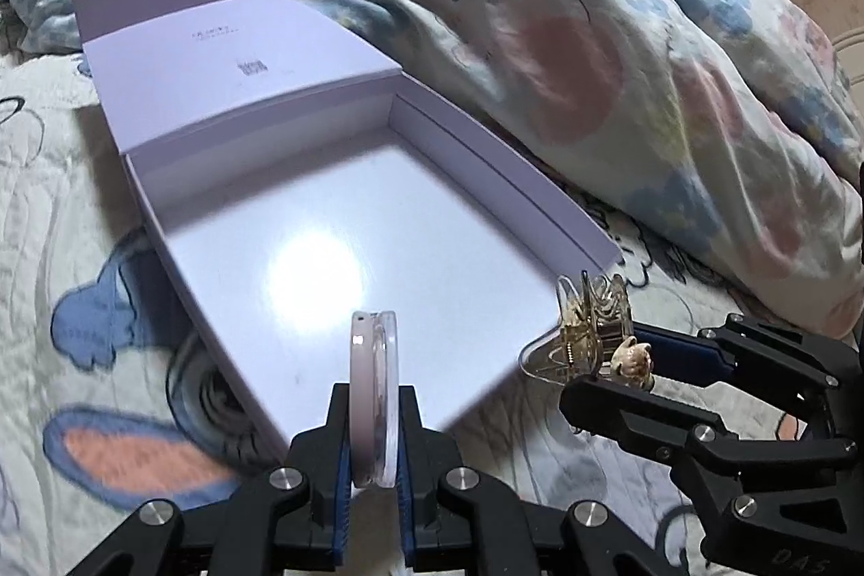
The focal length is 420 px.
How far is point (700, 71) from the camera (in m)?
0.277
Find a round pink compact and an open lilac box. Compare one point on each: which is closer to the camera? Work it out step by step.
Round pink compact: at (372, 394), depth ~ 9.3 cm
Open lilac box: at (481, 182), depth ~ 29.9 cm
Compare the depths: 9.3 < 29.9
Closer to the camera: round pink compact
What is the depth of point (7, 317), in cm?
19.0
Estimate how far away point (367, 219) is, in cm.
28.2
